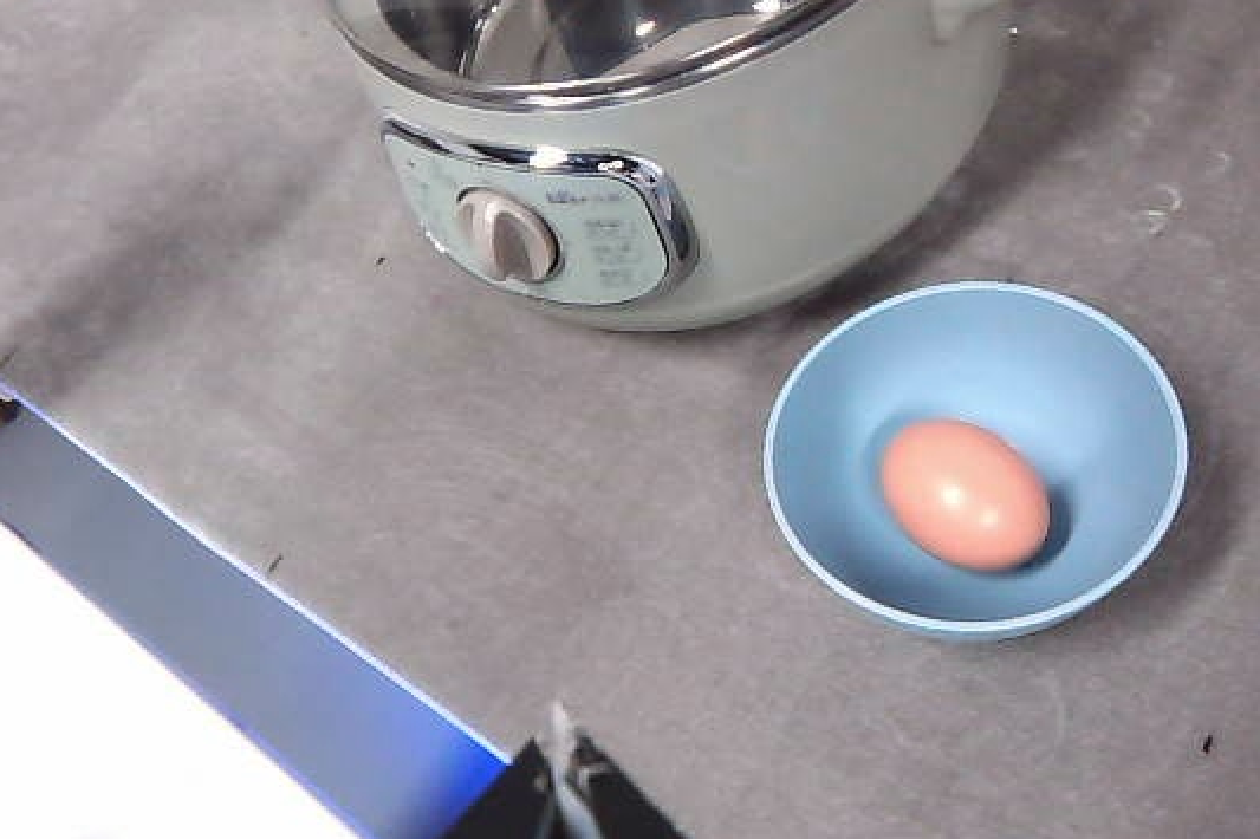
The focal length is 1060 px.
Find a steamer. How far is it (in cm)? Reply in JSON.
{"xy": [734, 206], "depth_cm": 35.2}
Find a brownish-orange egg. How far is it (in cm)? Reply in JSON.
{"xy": [965, 495], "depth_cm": 34.1}
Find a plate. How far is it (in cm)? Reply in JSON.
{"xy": [828, 445], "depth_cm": 36.8}
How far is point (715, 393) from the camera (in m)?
0.424
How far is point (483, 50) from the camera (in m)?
0.451
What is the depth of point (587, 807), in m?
0.108
